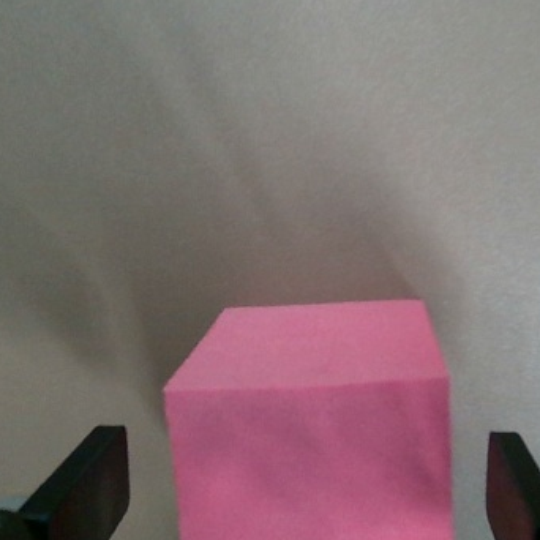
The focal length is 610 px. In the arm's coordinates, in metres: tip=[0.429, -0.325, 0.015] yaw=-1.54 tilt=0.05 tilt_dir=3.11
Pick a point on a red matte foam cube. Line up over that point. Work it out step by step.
Red matte foam cube: pixel (311, 453)
Going straight down, the gripper lands at: (309, 462)
Offset right in the picture ≈ 0.004 m
Offset up in the picture ≈ 0.022 m
Picture right, in the arm's axes = (cos(yaw), sin(yaw)) = (cos(-1.54), sin(-1.54)) = (0.031, -1.000)
Picture up, in the arm's axes = (-sin(yaw), cos(yaw)) = (1.000, 0.031)
Move = offset right × picture right + offset up × picture up = 0.004 × (0.031, -1.000) + 0.022 × (1.000, 0.031) = (0.022, -0.003) m
Goal = tip + move = (0.429, -0.325) + (0.022, -0.003) = (0.451, -0.328) m
Length of the move = √(0.022² + (-0.003)²) = 0.022 m
Lined up before the move (within 0.02 m)? 0.022 ≥ 0.02, so no
